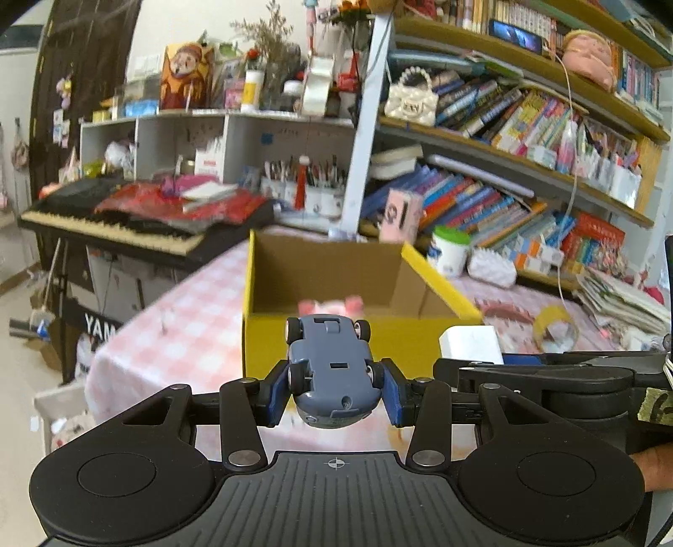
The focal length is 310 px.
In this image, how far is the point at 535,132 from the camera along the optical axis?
2.147 ft

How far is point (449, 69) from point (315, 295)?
65.9cm

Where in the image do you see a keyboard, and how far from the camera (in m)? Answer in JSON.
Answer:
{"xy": [124, 232], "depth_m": 0.617}

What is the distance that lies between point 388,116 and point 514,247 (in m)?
0.485

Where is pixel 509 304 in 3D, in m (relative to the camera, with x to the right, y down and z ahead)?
(0.386, 0.033, 0.633)

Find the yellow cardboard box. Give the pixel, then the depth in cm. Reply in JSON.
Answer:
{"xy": [410, 343], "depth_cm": 29.4}

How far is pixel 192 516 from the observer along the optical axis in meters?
0.040

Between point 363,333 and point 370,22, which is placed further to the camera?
point 370,22

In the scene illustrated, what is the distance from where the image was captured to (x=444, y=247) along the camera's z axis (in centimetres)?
67.5

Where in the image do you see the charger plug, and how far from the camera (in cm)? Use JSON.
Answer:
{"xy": [470, 345], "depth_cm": 20.4}

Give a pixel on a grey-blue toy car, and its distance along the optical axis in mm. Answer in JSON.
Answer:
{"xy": [332, 366], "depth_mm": 135}

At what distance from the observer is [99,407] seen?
1.129 feet

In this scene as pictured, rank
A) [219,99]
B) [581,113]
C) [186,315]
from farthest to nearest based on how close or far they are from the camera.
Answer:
[219,99] → [581,113] → [186,315]

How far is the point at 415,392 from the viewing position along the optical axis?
0.103 metres

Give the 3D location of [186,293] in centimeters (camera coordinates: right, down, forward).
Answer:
(-24.7, 0.5, 46.7)

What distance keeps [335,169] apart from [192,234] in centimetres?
51.6

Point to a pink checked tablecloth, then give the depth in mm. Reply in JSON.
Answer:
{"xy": [177, 328], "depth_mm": 388}

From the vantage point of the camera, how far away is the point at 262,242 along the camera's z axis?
1.411 ft

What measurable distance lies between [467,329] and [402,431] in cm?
15.5

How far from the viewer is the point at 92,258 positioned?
1123 mm

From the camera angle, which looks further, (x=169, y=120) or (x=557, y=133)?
(x=169, y=120)

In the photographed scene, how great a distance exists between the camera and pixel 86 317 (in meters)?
0.890
